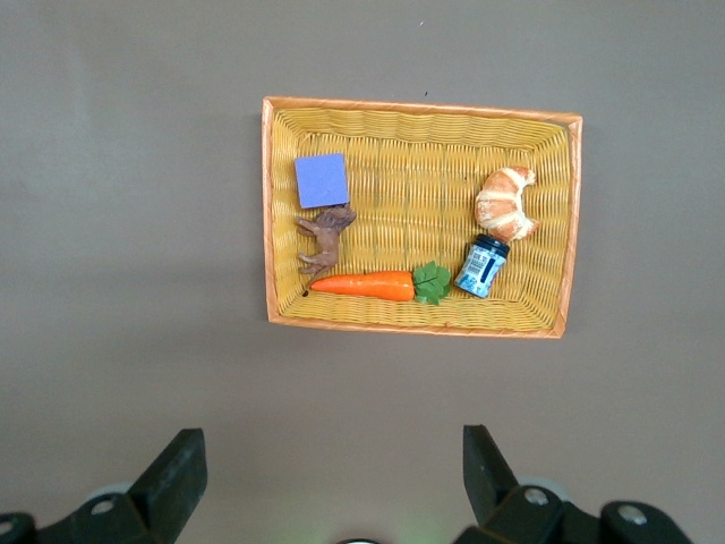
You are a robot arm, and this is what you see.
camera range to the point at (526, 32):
22.7 in
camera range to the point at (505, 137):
22.6 in
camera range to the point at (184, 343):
25.1 in
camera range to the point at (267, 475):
26.3 in
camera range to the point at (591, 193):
24.0 in
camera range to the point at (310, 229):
23.0 in
